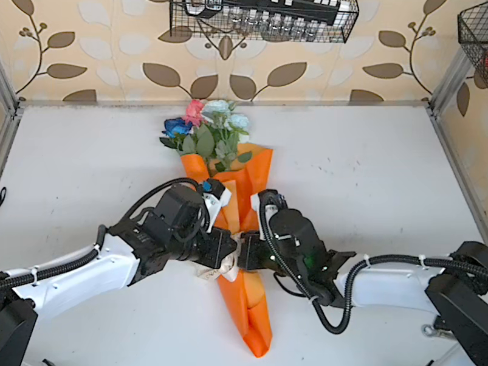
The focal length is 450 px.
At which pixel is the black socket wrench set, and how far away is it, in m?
(264, 0), 0.857 m
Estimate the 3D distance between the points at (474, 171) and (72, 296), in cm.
105.7
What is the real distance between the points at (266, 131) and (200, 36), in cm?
30.1
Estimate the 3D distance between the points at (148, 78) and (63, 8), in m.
0.279
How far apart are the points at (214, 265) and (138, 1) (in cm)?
62.7
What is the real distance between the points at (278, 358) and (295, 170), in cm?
44.6
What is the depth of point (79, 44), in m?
1.121
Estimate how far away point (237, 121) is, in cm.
111.6
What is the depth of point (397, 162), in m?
1.104
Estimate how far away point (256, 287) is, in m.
0.805
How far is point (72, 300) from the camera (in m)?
0.521
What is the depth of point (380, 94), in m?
1.256
